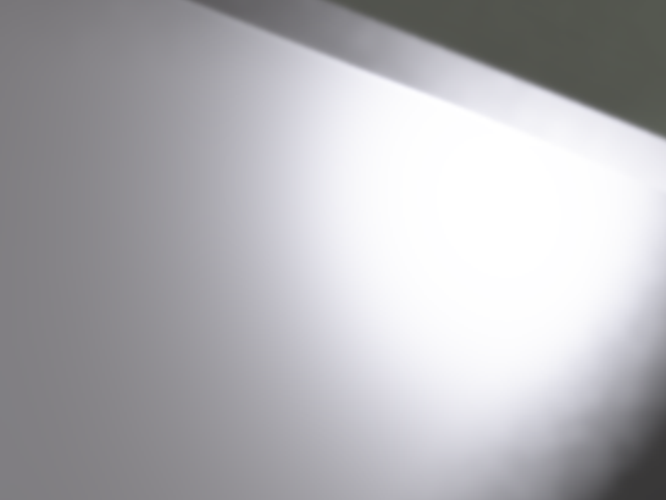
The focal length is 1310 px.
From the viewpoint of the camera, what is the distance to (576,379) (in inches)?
9.07

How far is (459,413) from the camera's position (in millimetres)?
233

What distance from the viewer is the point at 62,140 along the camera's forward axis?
197 millimetres

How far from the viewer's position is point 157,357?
0.222 m

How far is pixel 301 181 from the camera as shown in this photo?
20.4cm

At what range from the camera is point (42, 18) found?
0.184 meters

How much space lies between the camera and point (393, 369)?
22.7cm

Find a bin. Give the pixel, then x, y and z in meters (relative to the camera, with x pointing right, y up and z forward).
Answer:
(125, 228), at (-0.033, 0.003, 0.207)
